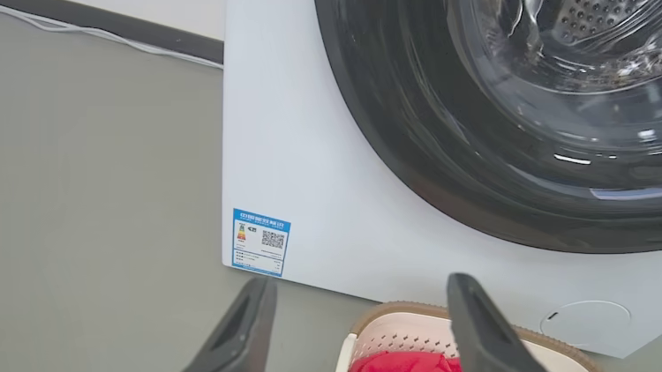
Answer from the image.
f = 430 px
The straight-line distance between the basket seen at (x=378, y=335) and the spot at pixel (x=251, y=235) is 217 mm.
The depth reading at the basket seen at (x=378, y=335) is 453 mm.
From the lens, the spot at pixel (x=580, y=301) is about 496 mm away.
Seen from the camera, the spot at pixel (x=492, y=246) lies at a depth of 480 mm.
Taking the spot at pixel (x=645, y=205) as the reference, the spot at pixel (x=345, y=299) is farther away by 230 mm.
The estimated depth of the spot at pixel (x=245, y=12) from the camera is 410 mm.
